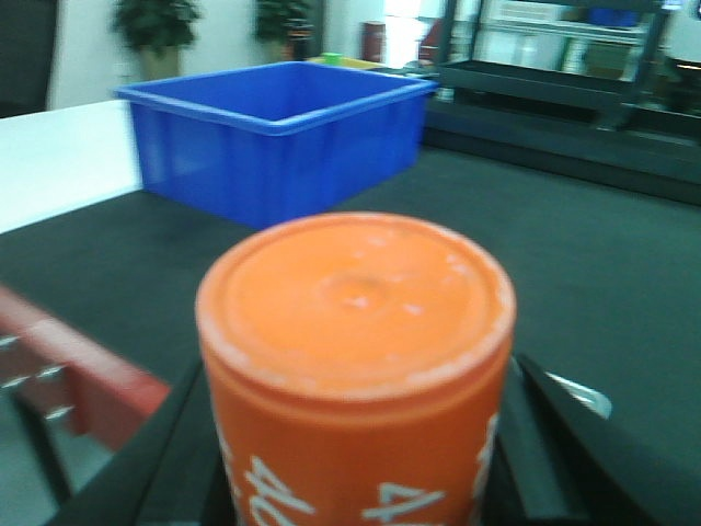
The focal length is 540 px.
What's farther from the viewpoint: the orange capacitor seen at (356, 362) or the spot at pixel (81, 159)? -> The spot at pixel (81, 159)
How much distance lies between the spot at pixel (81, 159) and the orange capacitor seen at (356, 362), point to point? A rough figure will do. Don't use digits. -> Thirty-nine inches
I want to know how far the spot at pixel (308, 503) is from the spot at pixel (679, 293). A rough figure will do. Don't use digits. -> Thirty inches
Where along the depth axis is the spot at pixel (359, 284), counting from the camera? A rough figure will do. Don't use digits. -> Three inches
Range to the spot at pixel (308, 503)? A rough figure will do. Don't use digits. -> Three inches
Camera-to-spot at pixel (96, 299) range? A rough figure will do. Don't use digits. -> Twenty-five inches
